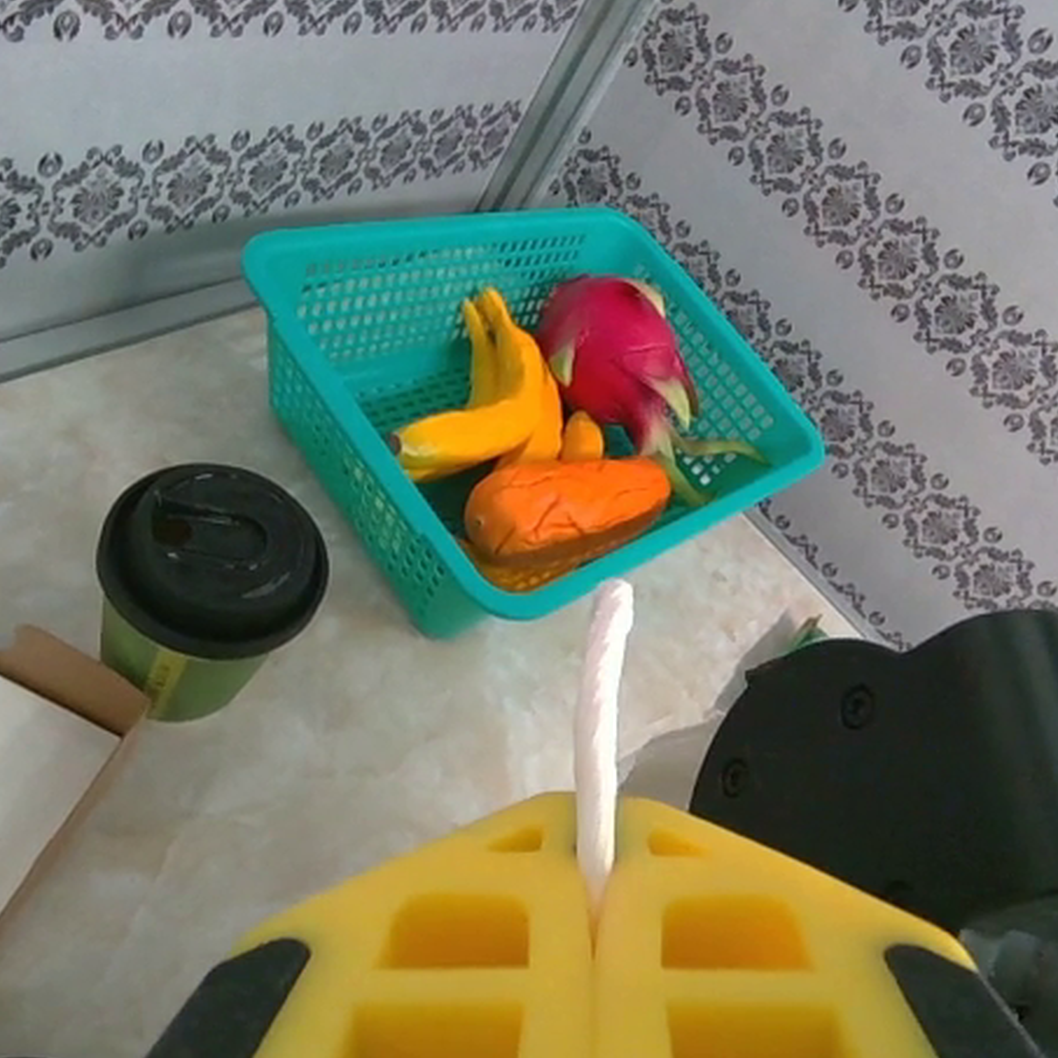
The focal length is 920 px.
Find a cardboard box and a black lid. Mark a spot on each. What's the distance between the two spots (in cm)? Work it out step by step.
Cardboard box: pixel (47, 666), depth ≈ 38.4 cm
Black lid: pixel (213, 561), depth ≈ 35.8 cm
Gap in the image plane ≈ 9.3 cm
Depth gap = 38.4 − 35.8 = 2.6 cm
Distance = √(gap in the image plane² + depth gap²) = √(9.3² + 2.6²) = 9.7 cm
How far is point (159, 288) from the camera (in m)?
0.603
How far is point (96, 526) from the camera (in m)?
0.470
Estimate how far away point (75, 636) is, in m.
0.434
